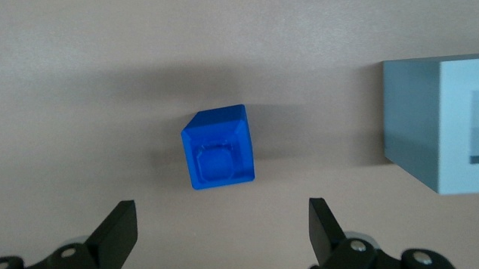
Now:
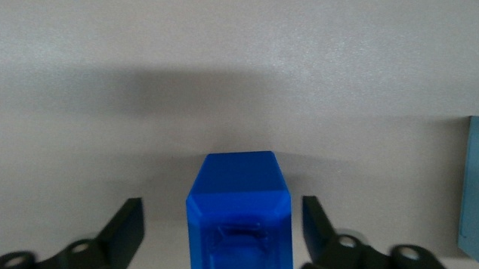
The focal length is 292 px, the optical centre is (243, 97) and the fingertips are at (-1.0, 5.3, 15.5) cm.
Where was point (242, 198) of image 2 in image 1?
[216, 127]
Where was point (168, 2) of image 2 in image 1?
[155, 6]
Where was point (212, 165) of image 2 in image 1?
[199, 116]
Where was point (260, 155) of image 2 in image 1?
[233, 106]
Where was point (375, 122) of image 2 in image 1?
[314, 74]
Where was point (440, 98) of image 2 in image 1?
[359, 51]
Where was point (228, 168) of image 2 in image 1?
[210, 116]
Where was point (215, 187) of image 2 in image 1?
[199, 125]
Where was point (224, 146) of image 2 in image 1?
[209, 105]
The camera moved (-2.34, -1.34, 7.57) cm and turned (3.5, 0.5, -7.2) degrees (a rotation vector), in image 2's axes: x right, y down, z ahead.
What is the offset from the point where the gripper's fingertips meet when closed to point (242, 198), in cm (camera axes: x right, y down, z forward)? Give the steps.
In image 1: (216, 127)
Lens distortion: small
With the camera's turn undone = (216, 127) rotated by (-3.5, -0.5, 7.2) degrees = (209, 141)
Disparity in y = 141 - 198 = -57 px
Pixels from centre = 141 - 97 = 44 px
Depth = (focal length * move down - pixels from centre * move ahead) / disparity = (292 * (-1.34) - 44 * 7.57) / (-57) = (-391.28 - 333.08) / (-57) = -724.36 / (-57) = 12.7 cm
Right of the camera = (x - centre x) * depth / focal length = (242 - 243) * 12.7 / 292 = 0.0 cm
Down from the camera = (y - centre y) * depth / focal length = (198 - 97) * 12.7 / 292 = 4.4 cm
From the fingertips = (right, down, depth) - fingertips = (0.0, 4.4, 12.7) - (-1.0, 5.3, 15.5) = (1.0, -0.9, -2.8) cm
Is that point where the fingertips would close? maybe
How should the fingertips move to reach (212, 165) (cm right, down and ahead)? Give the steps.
In image 1: (199, 116)
Lens distortion: small
With the camera's turn undone = (199, 116) rotated by (-3.5, -0.5, 7.2) degrees = (193, 128)
Disparity in y = 128 - 165 = -37 px
Pixels from centre = 128 - 97 = 31 px
Depth = (focal length * move down - pixels from centre * move ahead) / disparity = (292 * (-1.34) - 31 * 7.57) / (-37) = (-391.28 - 234.67) / (-37) = -625.95 / (-37) = 16.9 cm
Right of the camera = (x - centre x) * depth / focal length = (212 - 243) * 16.9 / 292 = -1.8 cm
Down from the camera = (y - centre y) * depth / focal length = (165 - 97) * 16.9 / 292 = 3.9 cm
From the fingertips = (right, down, depth) - fingertips = (-1.8, 3.9, 16.9) - (-1.0, 5.3, 15.5) = (-0.8, -1.4, 1.4) cm
Is that point where the fingertips would close? no
